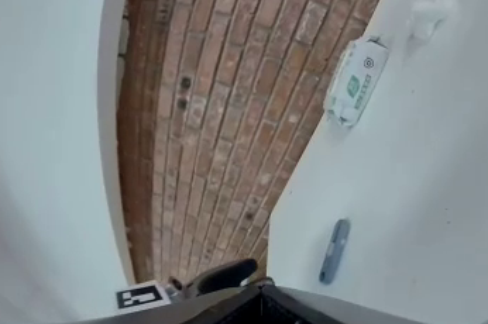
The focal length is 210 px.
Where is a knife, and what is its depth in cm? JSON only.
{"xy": [334, 247], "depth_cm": 31.1}
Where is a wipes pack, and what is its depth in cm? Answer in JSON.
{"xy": [358, 82], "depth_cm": 34.3}
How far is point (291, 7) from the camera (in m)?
0.46
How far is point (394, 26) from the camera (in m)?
0.32
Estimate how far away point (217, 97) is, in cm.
62.6
